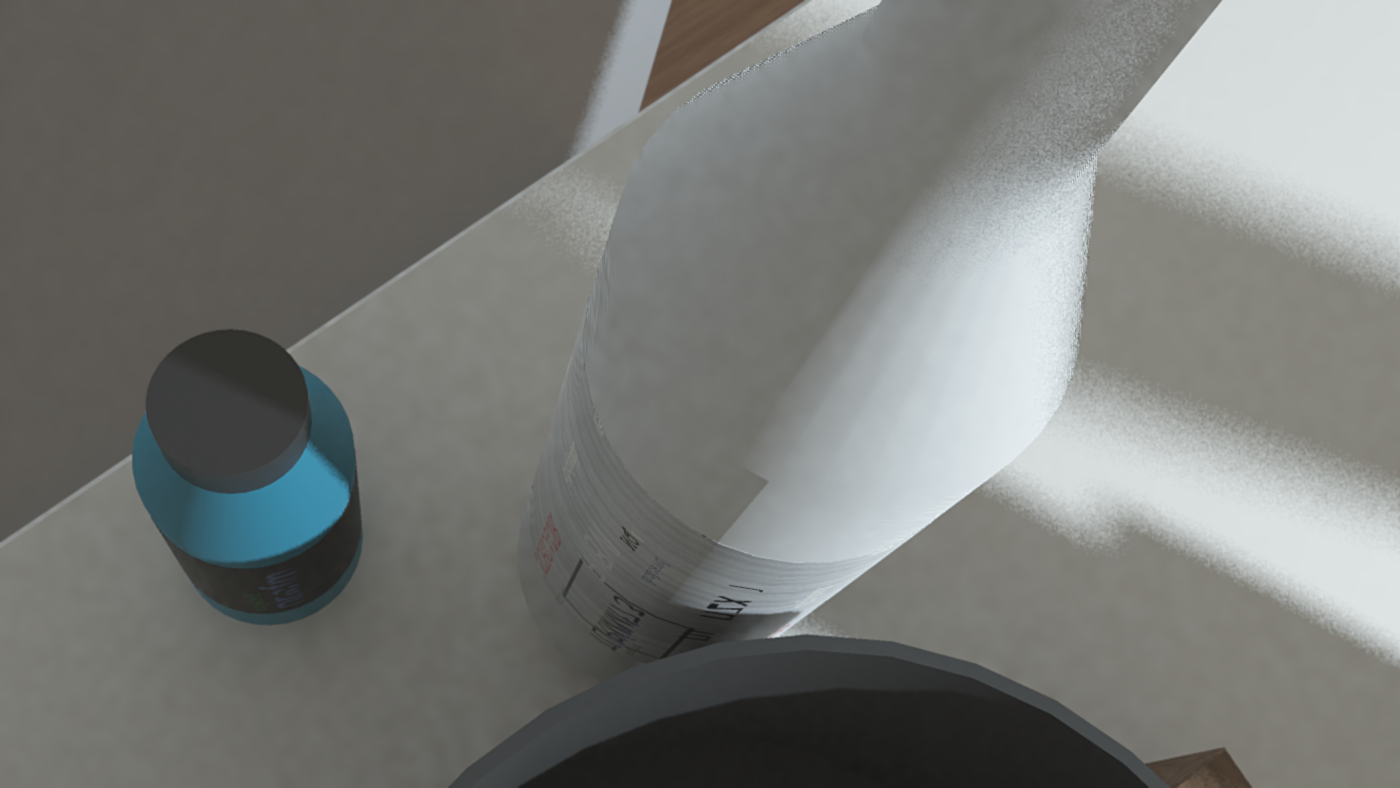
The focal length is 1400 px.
how far away is the bottle at (250, 477) from the camera in this shot
Report lengths in millimeters.
Answer: 271
Tell me the distance between the camera and the spot at (945, 87). Report lengths in millimeters.
Answer: 151
what depth is the spot at (695, 4) at
Report lengths in millimeters.
Answer: 1287
